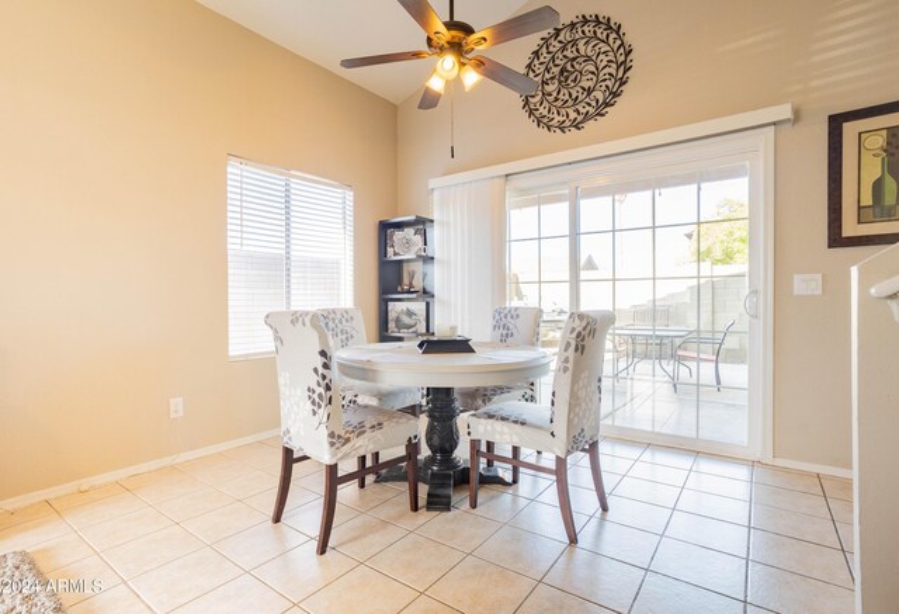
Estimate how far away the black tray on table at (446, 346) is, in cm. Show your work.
Edges: (417, 346), (472, 345)
True span ≈ 28.1 cm
Span in pixels = √((472 − 417)² + (346 − 345)²) = 55 px
Focal length ≈ 450 px
Depth = focal length × true span ÷ span in pixels = 450 × 28.1 ÷ 55 = 229.9 cm
